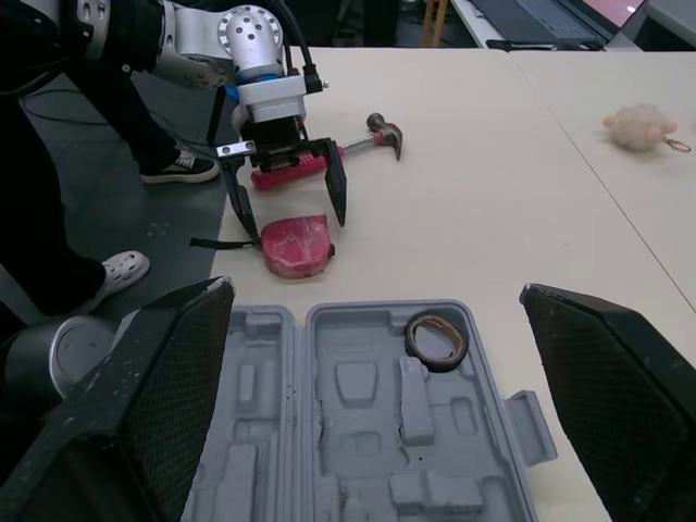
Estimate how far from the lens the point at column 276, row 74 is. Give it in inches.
~13.0 in
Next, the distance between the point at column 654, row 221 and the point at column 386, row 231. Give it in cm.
~27.1 cm
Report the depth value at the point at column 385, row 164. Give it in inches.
~17.8 in
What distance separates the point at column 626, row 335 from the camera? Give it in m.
~0.069 m
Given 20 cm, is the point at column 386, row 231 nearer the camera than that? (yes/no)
No
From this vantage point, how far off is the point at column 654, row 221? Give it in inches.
~16.4 in
